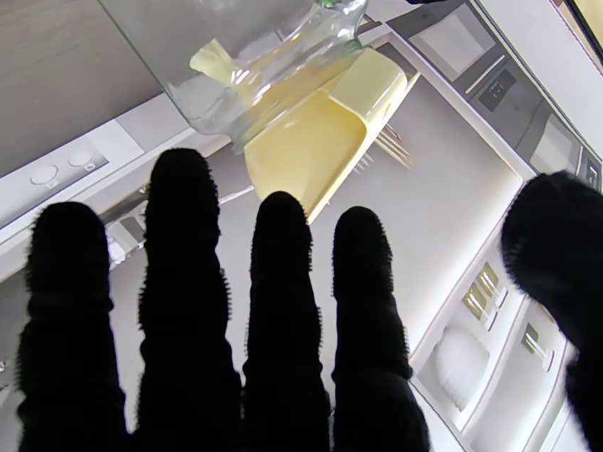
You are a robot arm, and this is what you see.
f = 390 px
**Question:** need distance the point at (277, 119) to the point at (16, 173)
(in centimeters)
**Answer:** 36.5 cm

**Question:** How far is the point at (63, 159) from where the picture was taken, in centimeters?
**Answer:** 42.2 cm

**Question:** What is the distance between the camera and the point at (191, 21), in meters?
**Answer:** 0.171 m

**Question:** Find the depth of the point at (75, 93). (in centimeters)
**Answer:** 34.1 cm

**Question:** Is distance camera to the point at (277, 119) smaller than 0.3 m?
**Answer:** yes

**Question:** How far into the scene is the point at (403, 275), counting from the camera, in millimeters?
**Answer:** 577 mm

